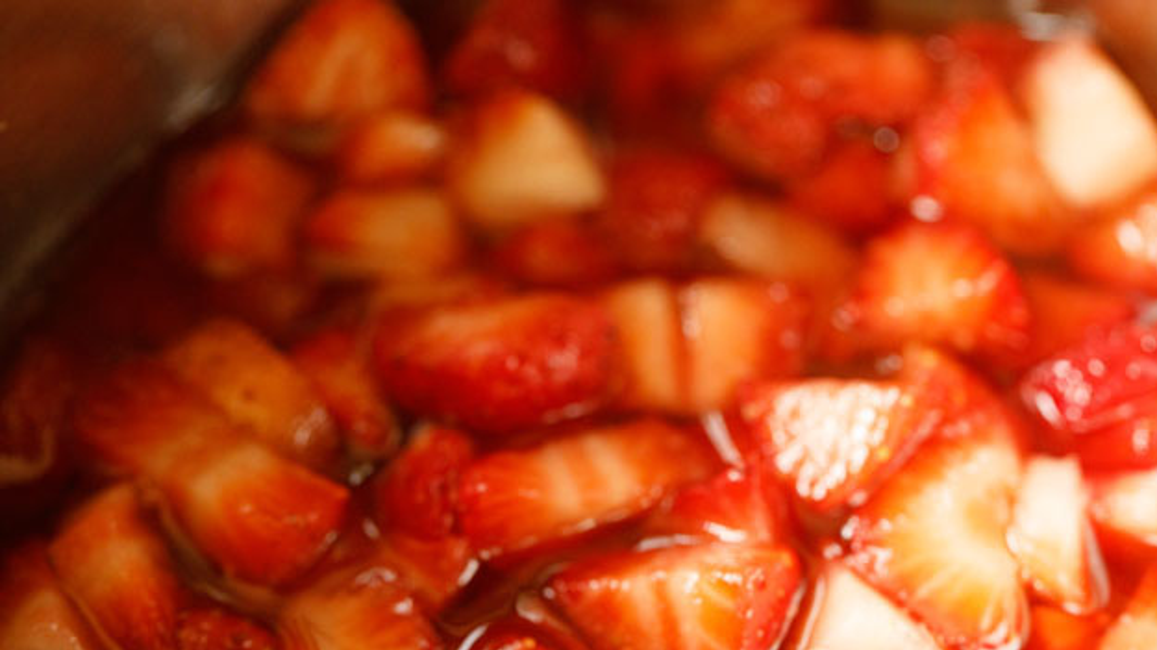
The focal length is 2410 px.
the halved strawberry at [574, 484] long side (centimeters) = 2.8
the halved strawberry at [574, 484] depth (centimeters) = 26.1
